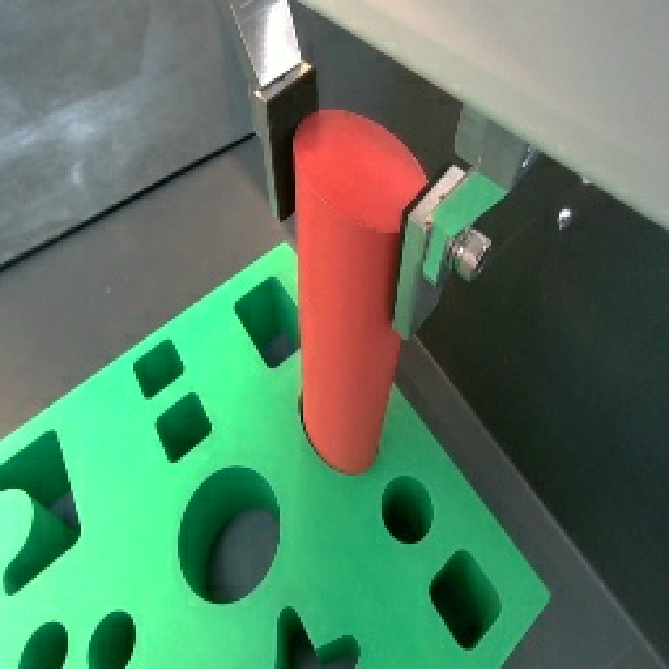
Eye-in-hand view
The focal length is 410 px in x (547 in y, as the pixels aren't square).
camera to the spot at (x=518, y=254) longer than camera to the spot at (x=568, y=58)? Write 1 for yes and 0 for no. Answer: 1
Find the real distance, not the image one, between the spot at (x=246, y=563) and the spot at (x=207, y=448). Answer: 6.2 centimetres
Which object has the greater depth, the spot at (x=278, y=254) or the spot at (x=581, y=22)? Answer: the spot at (x=278, y=254)
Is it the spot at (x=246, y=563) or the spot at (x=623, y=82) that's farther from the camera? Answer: the spot at (x=246, y=563)
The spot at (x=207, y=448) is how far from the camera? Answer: 23.3 centimetres
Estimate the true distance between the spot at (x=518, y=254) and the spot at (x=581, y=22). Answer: 19.6 centimetres
